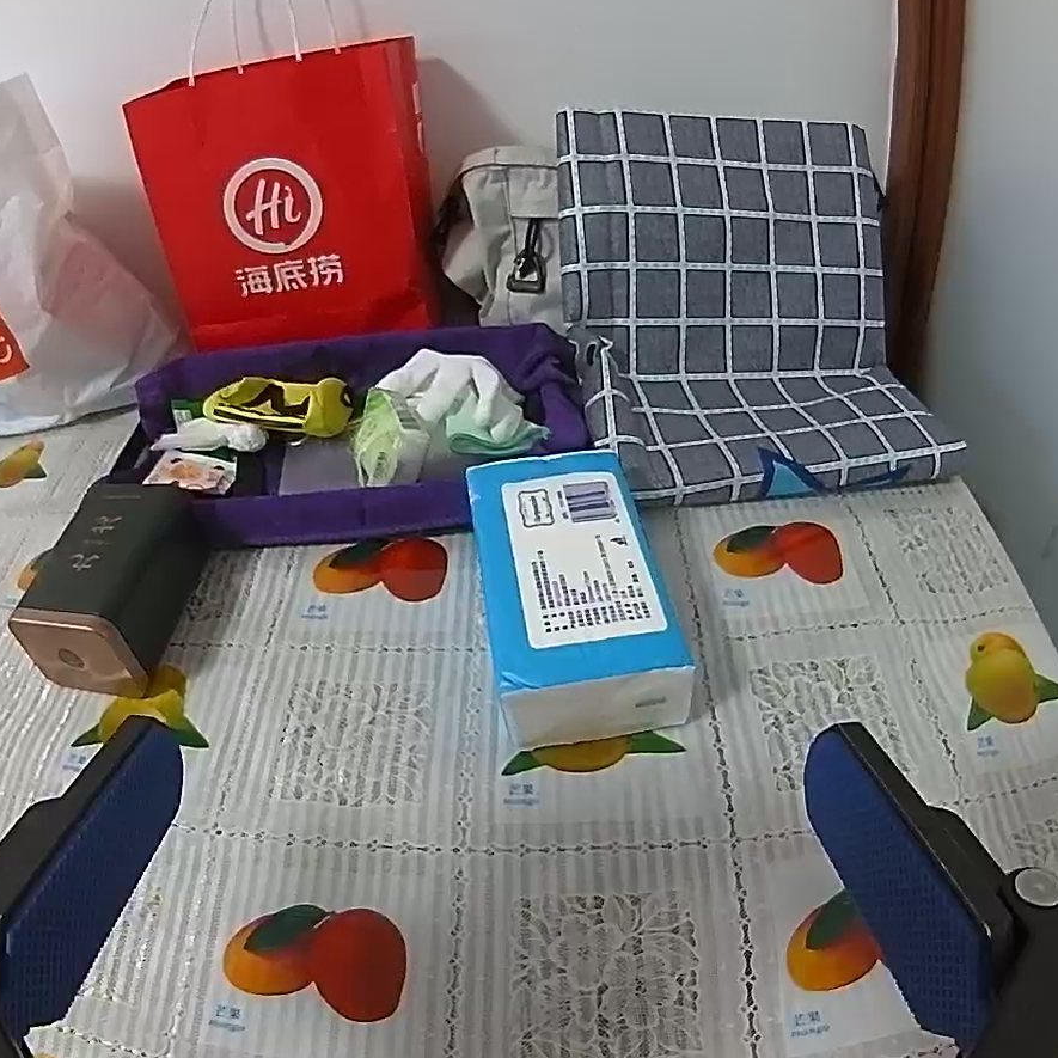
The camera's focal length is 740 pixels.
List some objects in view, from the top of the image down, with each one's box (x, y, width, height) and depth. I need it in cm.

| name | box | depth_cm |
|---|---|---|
| red paper bag | [124, 20, 312, 331] | 54.0 |
| gray plaid cushion | [557, 110, 407, 393] | 52.4 |
| gray backpack | [434, 146, 130, 186] | 58.5 |
| purple fabric storage box | [108, 324, 483, 224] | 55.1 |
| white cloth | [375, 349, 153, 97] | 50.6 |
| blue white box | [466, 451, 230, 296] | 32.5 |
| dark green box | [10, 482, 199, 214] | 35.2 |

